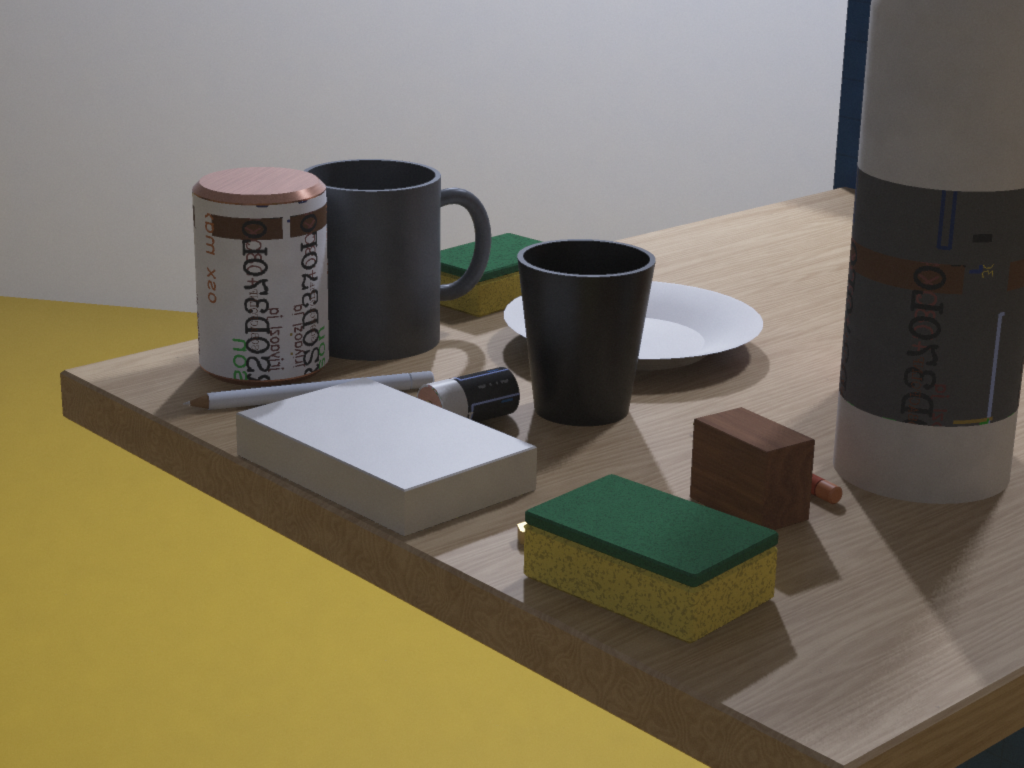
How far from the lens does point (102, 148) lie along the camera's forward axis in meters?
3.660

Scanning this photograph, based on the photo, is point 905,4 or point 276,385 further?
point 276,385

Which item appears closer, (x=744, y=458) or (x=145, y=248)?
(x=744, y=458)

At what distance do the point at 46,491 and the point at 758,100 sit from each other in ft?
4.723

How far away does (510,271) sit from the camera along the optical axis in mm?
1170

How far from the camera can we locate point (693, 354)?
1045 millimetres

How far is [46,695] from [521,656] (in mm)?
1608

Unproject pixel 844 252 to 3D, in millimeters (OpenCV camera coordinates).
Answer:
(238, -94, 1321)

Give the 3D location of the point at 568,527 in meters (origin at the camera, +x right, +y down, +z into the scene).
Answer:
(0.024, 0.061, 0.784)

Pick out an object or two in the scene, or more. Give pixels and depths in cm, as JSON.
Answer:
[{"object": "box", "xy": [387, 454], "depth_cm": 87.9}, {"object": "mug", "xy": [390, 256], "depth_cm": 106.0}]

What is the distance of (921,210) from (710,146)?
2.580 m

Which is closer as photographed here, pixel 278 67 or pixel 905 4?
pixel 905 4

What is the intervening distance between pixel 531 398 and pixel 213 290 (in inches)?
7.31

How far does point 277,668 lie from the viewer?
2345 mm

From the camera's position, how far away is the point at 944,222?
84.9cm

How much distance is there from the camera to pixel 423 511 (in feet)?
2.792

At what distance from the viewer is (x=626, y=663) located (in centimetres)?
74.2

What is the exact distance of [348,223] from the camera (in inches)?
41.43
